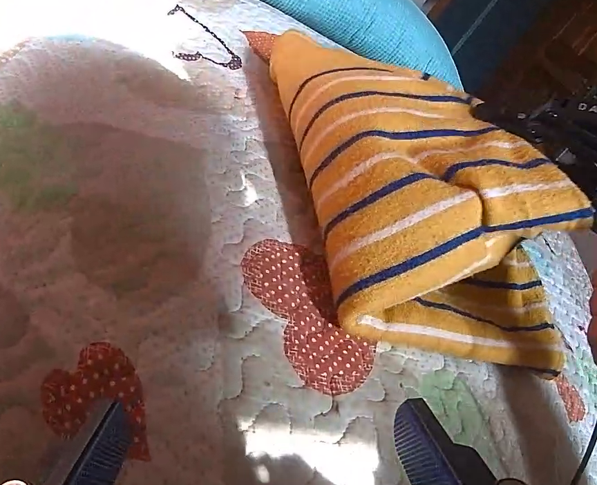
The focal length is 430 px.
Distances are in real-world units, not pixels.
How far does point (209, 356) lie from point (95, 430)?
8.6 cm

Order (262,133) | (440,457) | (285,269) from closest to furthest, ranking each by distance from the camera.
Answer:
(440,457) < (285,269) < (262,133)

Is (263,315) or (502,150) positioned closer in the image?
(263,315)

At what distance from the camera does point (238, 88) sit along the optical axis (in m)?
0.359

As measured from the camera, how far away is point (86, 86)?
25.2 cm

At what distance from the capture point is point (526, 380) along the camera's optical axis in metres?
0.298

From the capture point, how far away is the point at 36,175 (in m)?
0.184

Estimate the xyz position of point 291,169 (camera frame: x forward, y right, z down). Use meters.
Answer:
(0.305, -0.005, -0.053)

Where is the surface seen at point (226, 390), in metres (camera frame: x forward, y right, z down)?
(0.165, -0.029, 0.061)

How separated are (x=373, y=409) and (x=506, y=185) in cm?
13.8

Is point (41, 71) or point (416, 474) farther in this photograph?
point (41, 71)

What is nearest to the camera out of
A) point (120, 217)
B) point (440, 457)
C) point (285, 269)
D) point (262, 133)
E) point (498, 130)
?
point (440, 457)

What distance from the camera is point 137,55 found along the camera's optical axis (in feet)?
1.037

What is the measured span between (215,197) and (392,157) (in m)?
0.103

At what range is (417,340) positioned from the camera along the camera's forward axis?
0.236 m

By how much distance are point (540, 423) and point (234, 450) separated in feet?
0.847

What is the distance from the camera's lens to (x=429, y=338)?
0.239m

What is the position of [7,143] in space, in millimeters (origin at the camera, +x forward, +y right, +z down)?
(185, -153, -58)

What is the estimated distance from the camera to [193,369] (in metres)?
0.164

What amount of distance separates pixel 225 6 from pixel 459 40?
10.094ft

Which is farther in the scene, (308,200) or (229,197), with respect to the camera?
(308,200)

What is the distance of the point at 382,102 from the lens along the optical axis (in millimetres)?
264

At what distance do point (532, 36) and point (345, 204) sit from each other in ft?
11.375
